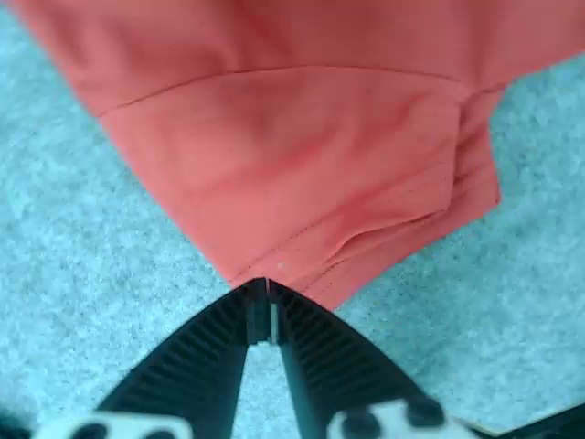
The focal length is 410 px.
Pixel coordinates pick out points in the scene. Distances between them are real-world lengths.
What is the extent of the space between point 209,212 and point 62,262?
0.073 metres

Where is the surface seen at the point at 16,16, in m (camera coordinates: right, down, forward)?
(-0.099, -0.074, 0.148)

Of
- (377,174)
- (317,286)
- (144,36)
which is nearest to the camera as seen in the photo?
(144,36)

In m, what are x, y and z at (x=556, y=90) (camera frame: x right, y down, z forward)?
(0.106, -0.052, 0.165)

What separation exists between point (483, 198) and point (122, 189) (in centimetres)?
15.3

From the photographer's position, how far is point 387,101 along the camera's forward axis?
0.163 m

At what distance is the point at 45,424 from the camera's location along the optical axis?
9.26 inches

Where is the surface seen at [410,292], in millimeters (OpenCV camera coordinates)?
(59, 36, 204)

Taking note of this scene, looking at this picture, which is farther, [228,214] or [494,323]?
[494,323]

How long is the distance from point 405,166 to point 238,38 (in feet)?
0.270

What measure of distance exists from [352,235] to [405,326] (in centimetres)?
6.9

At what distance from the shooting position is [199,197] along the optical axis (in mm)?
179

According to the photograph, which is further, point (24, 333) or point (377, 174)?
point (24, 333)

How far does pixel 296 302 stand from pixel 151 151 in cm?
9.2

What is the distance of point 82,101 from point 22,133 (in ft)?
0.097

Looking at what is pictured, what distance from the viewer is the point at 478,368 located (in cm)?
22.5

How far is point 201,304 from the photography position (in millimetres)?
203

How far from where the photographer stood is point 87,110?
163 mm

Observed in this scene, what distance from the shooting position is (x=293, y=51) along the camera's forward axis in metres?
0.154

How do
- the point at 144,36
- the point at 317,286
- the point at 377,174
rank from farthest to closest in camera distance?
the point at 317,286 > the point at 377,174 > the point at 144,36

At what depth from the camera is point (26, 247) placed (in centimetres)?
18.7

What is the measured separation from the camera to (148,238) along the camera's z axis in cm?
18.7

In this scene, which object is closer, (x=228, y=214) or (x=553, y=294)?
(x=228, y=214)
